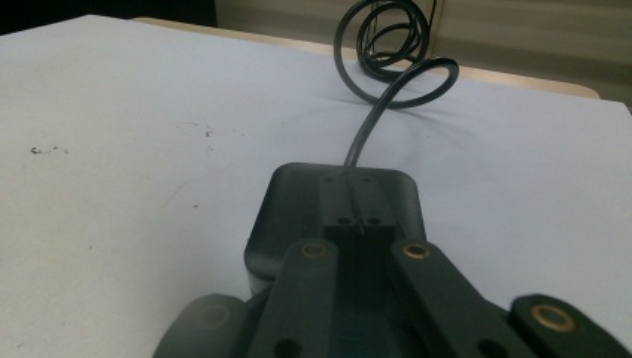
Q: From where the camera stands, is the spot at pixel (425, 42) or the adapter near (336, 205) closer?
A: The adapter near (336, 205).
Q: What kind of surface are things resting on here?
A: They are on a white tabletop with a few dark marks on it.
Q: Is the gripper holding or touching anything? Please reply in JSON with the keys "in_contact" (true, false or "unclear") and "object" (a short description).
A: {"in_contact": "unclear", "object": "dark, rounded box-shaped item with a cable, right at the gripper's fingertips"}
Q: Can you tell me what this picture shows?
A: A dark robotic gripper reaches toward a black, rounded box-shaped device whose black cable coils up behind it on a white tabletop.
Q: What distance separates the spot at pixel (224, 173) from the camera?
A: 226 millimeters.
